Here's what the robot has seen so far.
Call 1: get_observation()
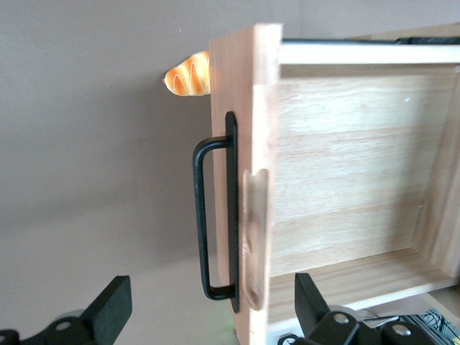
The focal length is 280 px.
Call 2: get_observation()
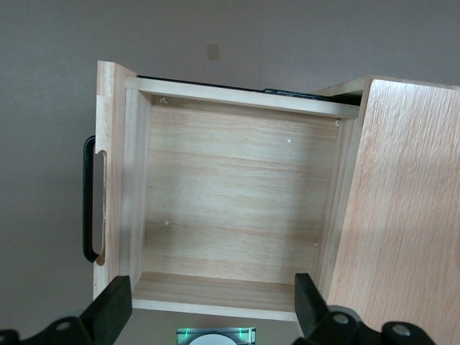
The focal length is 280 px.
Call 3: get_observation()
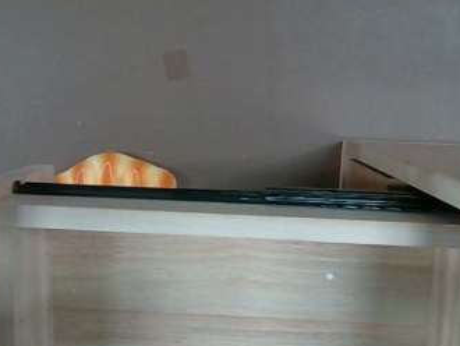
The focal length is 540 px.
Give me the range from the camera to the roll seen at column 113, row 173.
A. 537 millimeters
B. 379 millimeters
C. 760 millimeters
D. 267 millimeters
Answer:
A. 537 millimeters
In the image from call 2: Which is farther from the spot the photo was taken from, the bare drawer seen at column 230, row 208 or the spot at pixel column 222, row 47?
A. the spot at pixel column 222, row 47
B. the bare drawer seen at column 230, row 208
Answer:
A. the spot at pixel column 222, row 47
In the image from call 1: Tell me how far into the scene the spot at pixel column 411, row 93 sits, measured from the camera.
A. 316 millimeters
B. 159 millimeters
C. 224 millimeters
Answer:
A. 316 millimeters
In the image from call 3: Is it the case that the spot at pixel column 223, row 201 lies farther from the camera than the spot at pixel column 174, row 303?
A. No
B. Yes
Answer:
A. No
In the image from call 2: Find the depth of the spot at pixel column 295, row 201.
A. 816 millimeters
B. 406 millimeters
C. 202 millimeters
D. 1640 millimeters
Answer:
B. 406 millimeters
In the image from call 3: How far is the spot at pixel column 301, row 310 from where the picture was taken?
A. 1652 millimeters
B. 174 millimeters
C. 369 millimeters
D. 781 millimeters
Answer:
C. 369 millimeters
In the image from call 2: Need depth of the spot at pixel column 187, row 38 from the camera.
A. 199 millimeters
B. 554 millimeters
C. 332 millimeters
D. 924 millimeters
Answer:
B. 554 millimeters
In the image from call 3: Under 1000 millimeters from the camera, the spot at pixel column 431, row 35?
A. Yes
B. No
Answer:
A. Yes
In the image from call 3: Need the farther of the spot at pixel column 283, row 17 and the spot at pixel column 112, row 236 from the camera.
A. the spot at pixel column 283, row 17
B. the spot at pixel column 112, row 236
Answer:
A. the spot at pixel column 283, row 17
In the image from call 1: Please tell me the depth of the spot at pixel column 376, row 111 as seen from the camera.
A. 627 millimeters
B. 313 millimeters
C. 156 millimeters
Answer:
B. 313 millimeters
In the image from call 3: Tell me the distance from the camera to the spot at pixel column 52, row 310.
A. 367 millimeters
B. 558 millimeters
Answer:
A. 367 millimeters
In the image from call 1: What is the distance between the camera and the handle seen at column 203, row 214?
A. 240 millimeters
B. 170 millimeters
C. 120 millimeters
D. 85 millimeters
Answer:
A. 240 millimeters
